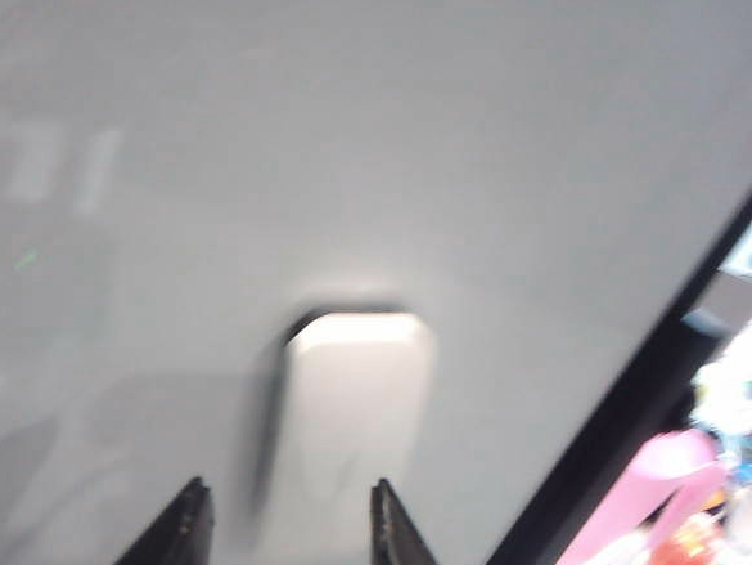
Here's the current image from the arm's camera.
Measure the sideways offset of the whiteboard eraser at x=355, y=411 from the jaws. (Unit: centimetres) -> right by 1.0 cm
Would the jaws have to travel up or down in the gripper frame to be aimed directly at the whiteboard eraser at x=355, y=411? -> down
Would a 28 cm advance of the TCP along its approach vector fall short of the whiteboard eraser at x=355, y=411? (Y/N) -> N
